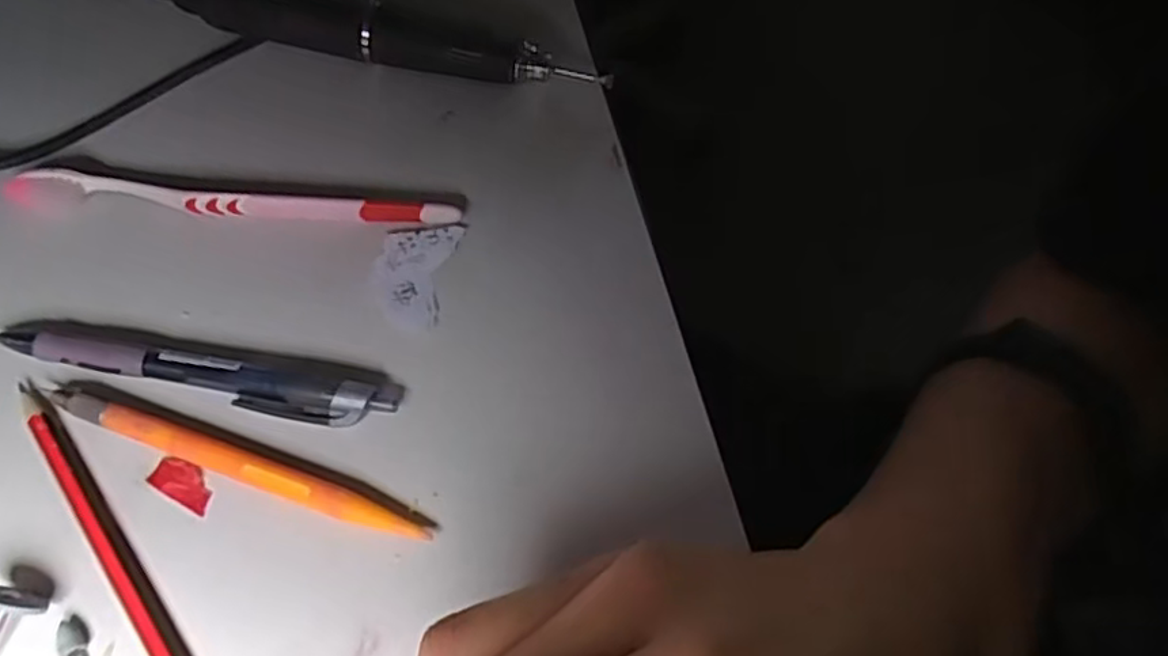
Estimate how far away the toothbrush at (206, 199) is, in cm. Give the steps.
Opposite edges: (8, 182), (464, 217)
True size across the line of sight ≈ 17.1 cm
Size in the image = √((464 - 8)² + (217 - 182)²) = 457 px
Focal length ≈ 790 px
Depth = focal length × true size / size in the image = 790 × 17.1 / 457 = 29.6 cm
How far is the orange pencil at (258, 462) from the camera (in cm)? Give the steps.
Opposite edges: (49, 392), (434, 534)
True size across the line of sight ≈ 12.9 cm
Size in the image = √((434 - 49)² + (534 - 392)²) = 410 px
Depth = focal length × true size / size in the image = 790 × 12.9 / 410 = 24.9 cm
